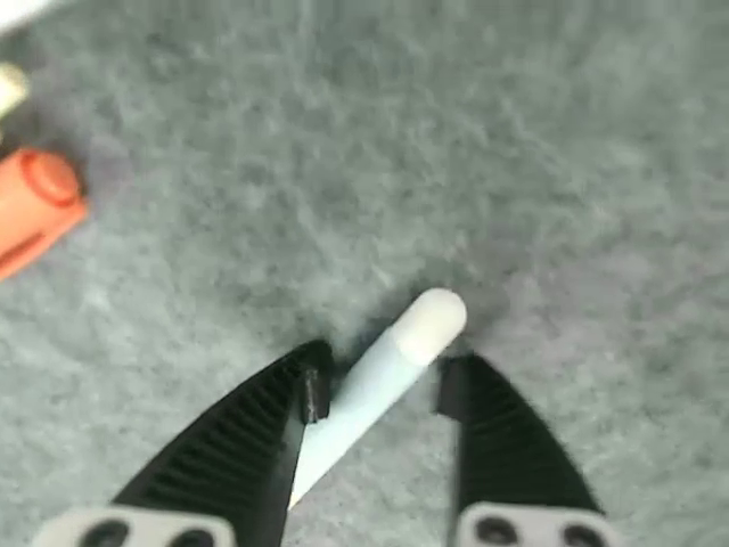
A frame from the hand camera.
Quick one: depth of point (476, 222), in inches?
approx. 4.0in
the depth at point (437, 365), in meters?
approx. 0.121m
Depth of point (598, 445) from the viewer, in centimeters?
approx. 14.1cm
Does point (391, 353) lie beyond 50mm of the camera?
yes
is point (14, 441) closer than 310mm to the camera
yes
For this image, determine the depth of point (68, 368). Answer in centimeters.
approx. 11.3cm
